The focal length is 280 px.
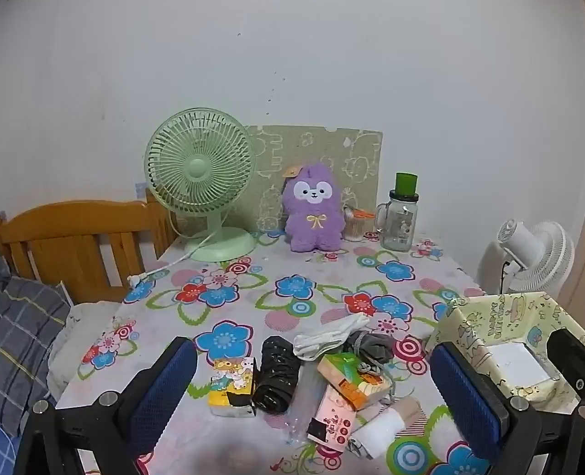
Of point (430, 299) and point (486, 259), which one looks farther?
point (486, 259)

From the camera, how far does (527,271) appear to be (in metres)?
0.634

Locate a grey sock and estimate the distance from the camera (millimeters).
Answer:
[371, 344], 299 millimeters

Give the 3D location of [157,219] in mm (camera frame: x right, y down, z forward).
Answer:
(-364, -53, 698)

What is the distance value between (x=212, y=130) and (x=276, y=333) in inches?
14.36

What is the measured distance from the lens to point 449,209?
0.761 m

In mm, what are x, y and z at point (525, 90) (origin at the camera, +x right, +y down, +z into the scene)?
(766, -526, 601)

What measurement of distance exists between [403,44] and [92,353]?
94.9cm

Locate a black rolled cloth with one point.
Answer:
(276, 373)

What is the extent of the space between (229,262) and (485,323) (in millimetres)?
496

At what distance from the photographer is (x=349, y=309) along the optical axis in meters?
0.437

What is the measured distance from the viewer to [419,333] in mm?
371

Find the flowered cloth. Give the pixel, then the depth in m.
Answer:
(318, 269), 0.564 m

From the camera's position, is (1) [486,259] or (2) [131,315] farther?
(1) [486,259]

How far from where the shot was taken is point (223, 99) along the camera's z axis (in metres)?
0.641

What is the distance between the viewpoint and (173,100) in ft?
2.070

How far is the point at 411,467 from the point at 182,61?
0.892m

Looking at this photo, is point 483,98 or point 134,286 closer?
point 134,286

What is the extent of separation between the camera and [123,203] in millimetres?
689

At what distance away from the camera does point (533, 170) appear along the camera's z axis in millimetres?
704
